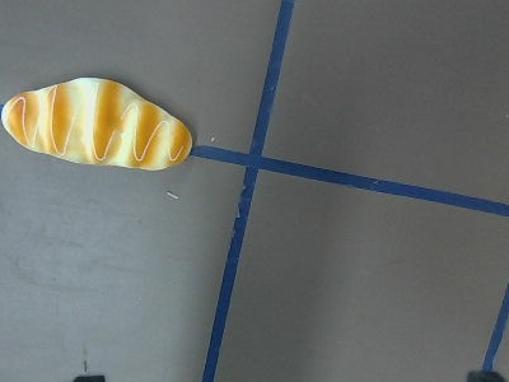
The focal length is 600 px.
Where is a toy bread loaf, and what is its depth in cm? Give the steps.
Pixel: (93, 121)
Endpoints: (1, 112), (187, 130)
Apparent span = √((187 - 1)² + (130 - 112)²) = 187 px
Physical span ≈ 13.0 cm
Depth = focal length · physical span / apparent span = 600 · 13.0 / 187 = 41.7 cm
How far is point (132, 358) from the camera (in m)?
0.492
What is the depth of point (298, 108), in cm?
45.4
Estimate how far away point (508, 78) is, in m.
0.460
